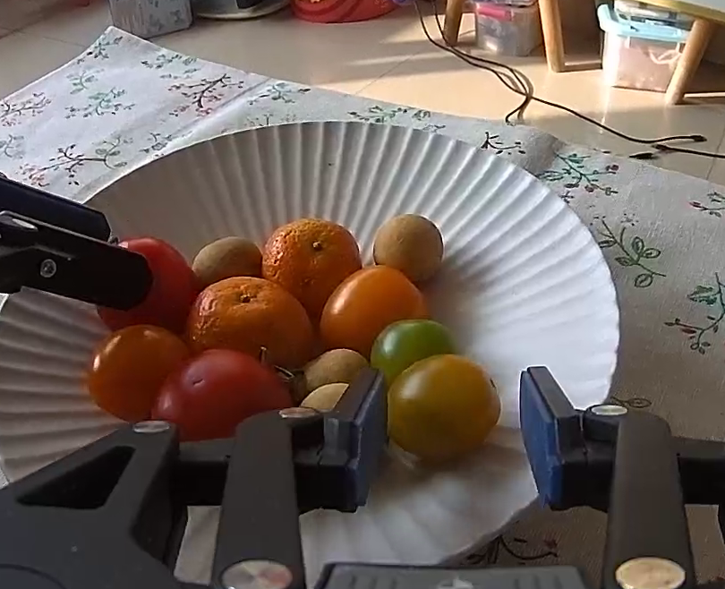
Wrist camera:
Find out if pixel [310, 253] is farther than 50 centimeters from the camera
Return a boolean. False
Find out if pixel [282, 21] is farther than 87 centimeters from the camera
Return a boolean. True
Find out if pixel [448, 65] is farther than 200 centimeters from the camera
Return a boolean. False
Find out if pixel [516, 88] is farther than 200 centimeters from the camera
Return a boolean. False
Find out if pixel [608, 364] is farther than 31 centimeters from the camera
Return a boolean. False
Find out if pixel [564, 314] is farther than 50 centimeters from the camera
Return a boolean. False
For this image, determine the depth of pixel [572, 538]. 17.9 centimeters.
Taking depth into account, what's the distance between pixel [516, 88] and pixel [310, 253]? 94.2 centimeters.
